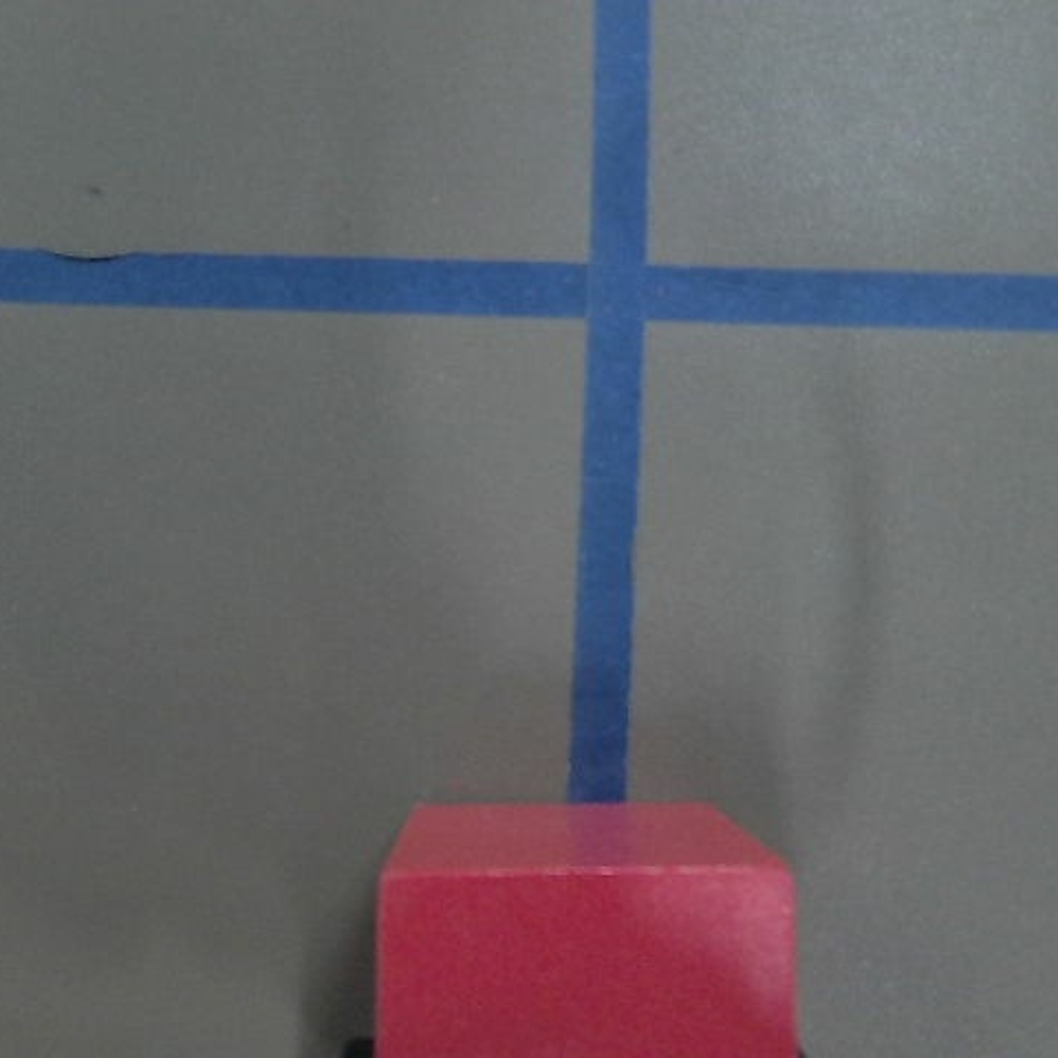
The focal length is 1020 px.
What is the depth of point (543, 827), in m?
0.153
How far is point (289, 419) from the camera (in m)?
0.183
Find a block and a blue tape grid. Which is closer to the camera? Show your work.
Block: pixel (552, 931), depth ≈ 12.5 cm
Blue tape grid: pixel (616, 292), depth ≈ 18.1 cm
Comparison: 12.5 < 18.1
Closer to the camera: block
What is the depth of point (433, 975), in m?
0.125
